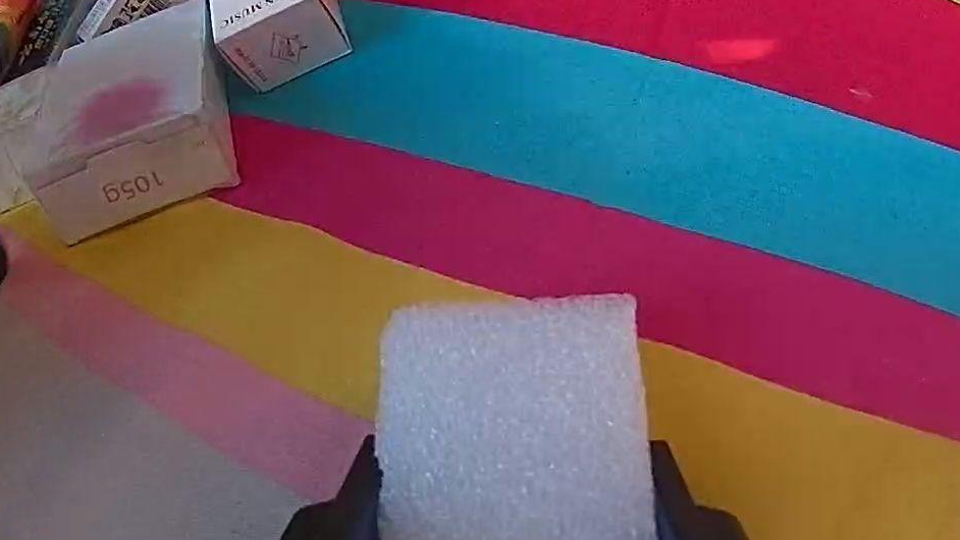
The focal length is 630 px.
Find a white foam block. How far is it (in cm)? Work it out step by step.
Pixel: (517, 502)
Opposite edges: (383, 475), (649, 460)
Size in the image = √((649 − 383)² + (475 − 460)²) = 266 px
True size ≈ 4.5 cm
Depth = focal length × true size ÷ size in the image = 630 × 4.5 ÷ 266 = 10.7 cm
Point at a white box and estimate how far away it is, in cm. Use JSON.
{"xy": [273, 5], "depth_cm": 18.4}
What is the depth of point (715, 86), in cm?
19.8
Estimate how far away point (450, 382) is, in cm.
11.2
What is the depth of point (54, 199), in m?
0.16
